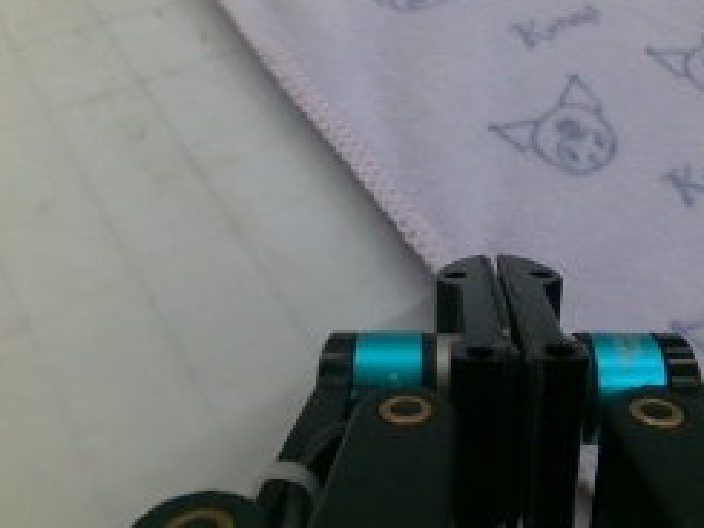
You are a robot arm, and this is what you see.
Compute the depth of the towel near (685, 110) in camera coordinates. A rough figure will do. Spell it out. Answer: one hundred forty-two millimetres
Report the depth value at the spot at (323, 208). A rough figure will do. Spell it out. Answer: one hundred thirty millimetres
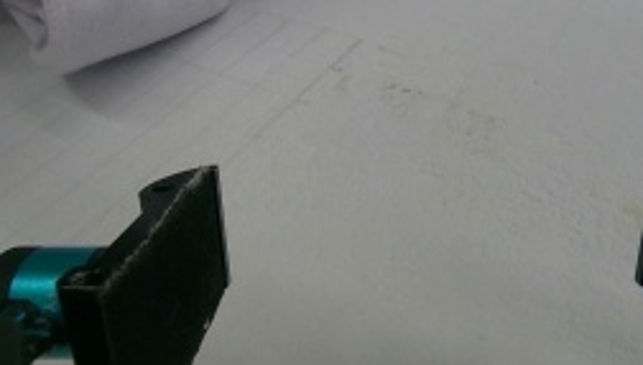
Compute the depth of the spot at (167, 213) in camera coordinates. A rough figure will do. Spell it out. Answer: eighty-one millimetres
Report the depth value at the spot at (16, 144). A rough figure will do. Spell it out. Answer: two hundred sixteen millimetres
